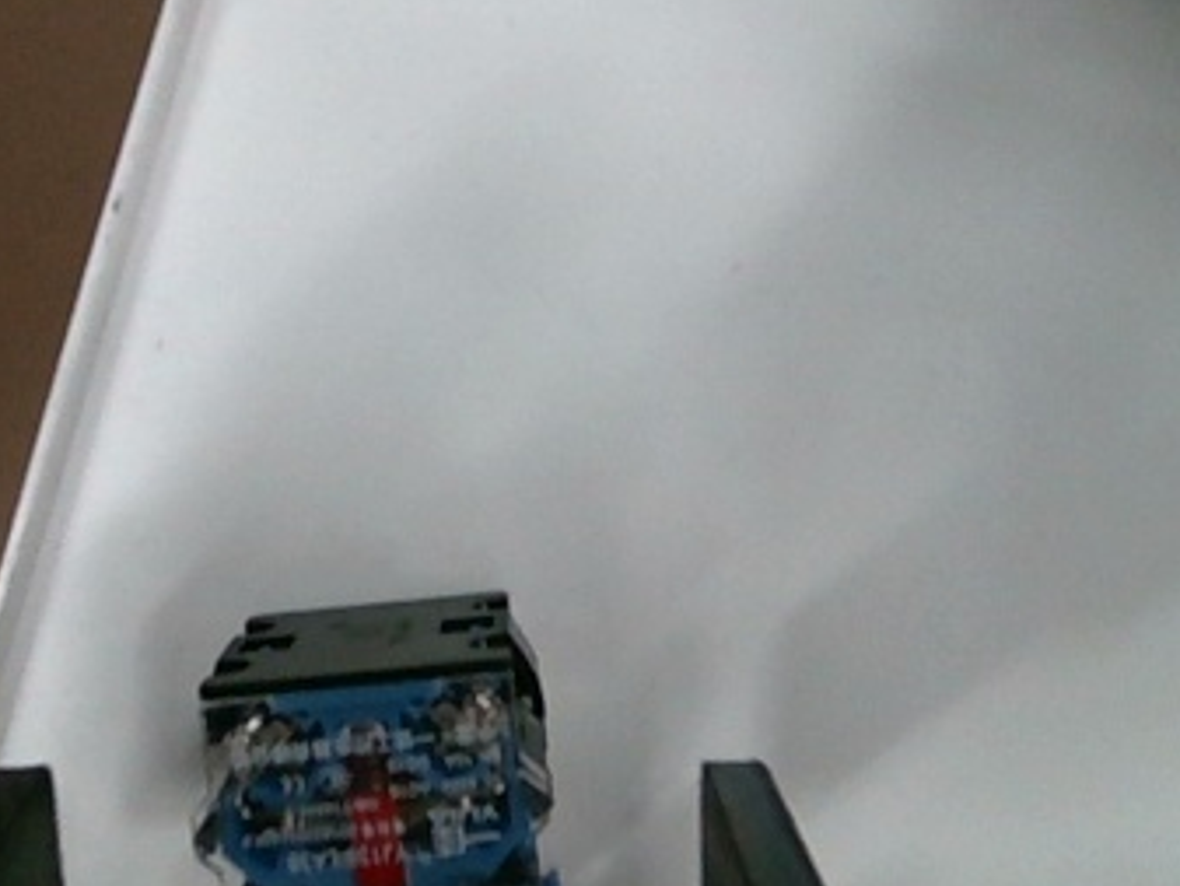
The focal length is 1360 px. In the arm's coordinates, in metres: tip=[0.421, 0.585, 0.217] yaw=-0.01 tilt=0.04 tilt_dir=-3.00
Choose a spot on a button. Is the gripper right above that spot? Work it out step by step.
Button: pixel (372, 793)
Going straight down, the gripper lands at: (378, 806)
Gap right in the image ~ 0.002 m
Gap up in the image ~ 0.014 m
Image right, in the arm's axes = (cos(yaw), sin(yaw)) = (cos(-0.01), sin(-0.01)) = (1.000, -0.010)
Image up, in the arm's axes = (-sin(yaw), cos(yaw)) = (0.010, 1.000)
Move = gap right * image right + gap up * image up = 0.002 * (1.000, -0.010) + 0.014 * (0.010, 1.000) = (0.002, 0.014) m
Target = tip + move = (0.421, 0.585) + (0.002, 0.014) = (0.423, 0.599) m
Length of the move = sqrt(0.002**2 + 0.014**2) = 0.014 m
Lined up (within 0.02 m)? 0.014 < 0.02, so yes
